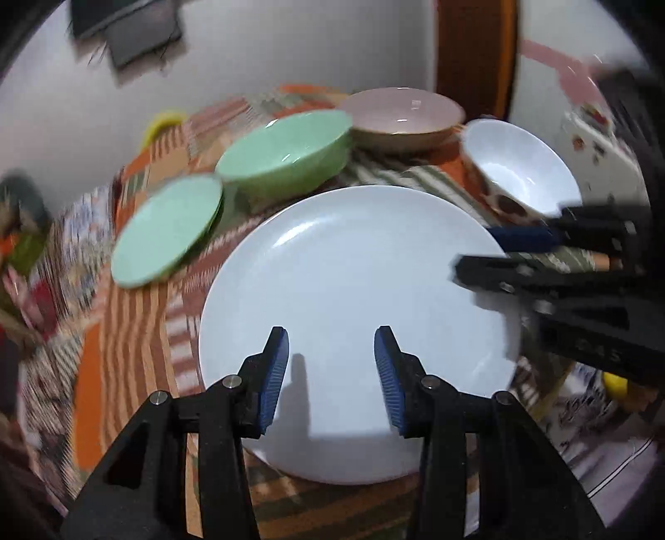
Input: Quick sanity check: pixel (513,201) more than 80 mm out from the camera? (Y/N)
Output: Y.
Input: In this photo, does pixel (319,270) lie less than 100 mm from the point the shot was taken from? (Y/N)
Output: N.
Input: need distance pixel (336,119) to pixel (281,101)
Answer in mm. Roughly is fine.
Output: 442 mm.
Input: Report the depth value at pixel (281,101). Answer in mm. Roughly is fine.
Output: 561 mm.
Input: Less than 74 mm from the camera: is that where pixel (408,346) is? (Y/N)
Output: N.
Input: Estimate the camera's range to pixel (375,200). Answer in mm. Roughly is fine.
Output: 184 mm.
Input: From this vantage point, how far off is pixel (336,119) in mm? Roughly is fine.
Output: 248 mm.
